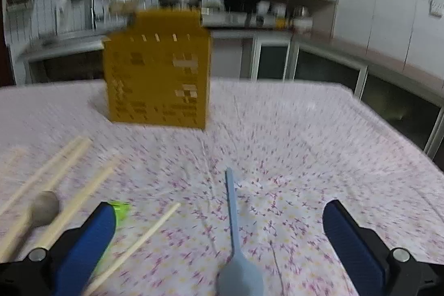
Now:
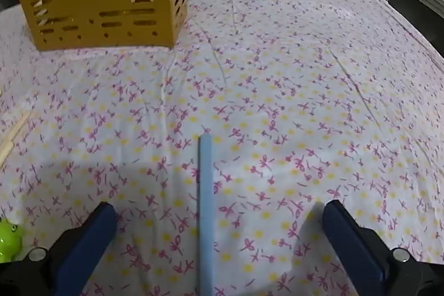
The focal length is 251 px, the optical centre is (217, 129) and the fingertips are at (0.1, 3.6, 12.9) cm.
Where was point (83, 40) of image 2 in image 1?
[147, 119]
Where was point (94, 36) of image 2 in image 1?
[155, 118]
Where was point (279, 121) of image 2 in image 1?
[264, 164]
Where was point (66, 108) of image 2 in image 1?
[147, 154]
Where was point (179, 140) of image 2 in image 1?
[215, 171]
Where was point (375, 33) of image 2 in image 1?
[330, 116]
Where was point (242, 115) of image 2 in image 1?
[246, 162]
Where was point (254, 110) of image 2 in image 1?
[251, 160]
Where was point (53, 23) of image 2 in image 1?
[128, 105]
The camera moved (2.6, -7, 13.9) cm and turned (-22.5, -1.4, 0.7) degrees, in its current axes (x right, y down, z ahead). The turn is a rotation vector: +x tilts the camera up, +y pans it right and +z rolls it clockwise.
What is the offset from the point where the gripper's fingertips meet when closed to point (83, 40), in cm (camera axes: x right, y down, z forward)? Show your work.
Same point in image 1: (147, 119)
Lens distortion: too large to triangulate
Estimated depth ~ 19.4 cm
Right of the camera ~ -12.2 cm
Down from the camera ~ -8.1 cm
From the fingertips = (right, down, depth) - fingertips = (-12.2, -8.1, 19.4) - (0.1, 3.6, 12.9) = (-12.3, -11.7, 6.5) cm
Between the fingers? no
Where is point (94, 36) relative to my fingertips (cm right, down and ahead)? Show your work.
Same point in image 1: (155, 118)
Lens distortion: too large to triangulate
Estimated depth ~ 19.1 cm
Right of the camera ~ -10.9 cm
Down from the camera ~ -8.2 cm
From the fingertips = (right, down, depth) - fingertips = (-10.9, -8.2, 19.1) - (0.1, 3.6, 12.9) = (-11.0, -11.8, 6.2) cm
Between the fingers? no
